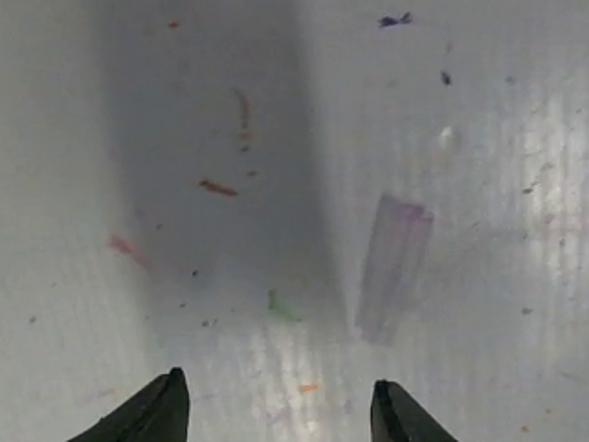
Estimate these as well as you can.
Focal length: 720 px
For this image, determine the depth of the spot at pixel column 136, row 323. roughly 17.5 centimetres
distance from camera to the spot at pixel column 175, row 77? roughly 15.9 centimetres
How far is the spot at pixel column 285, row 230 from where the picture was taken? roughly 16.6 centimetres
